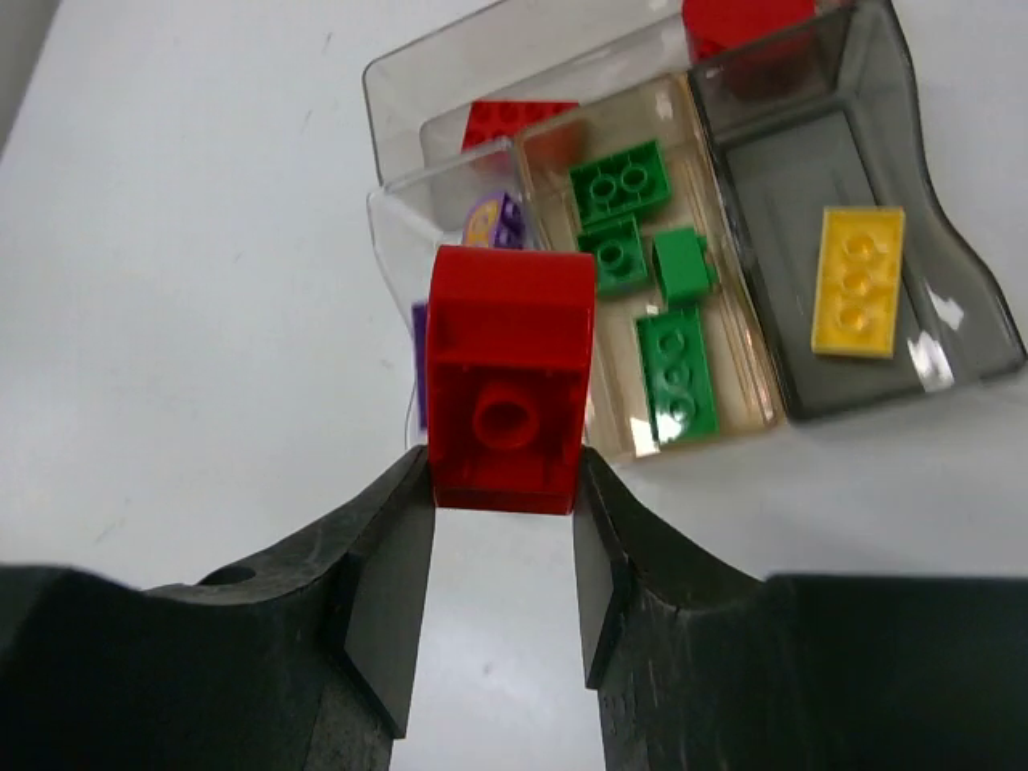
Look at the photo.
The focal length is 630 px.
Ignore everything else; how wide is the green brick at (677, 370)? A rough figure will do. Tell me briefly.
Something like 3 cm.
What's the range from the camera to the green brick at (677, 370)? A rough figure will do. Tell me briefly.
30 cm, roughly.
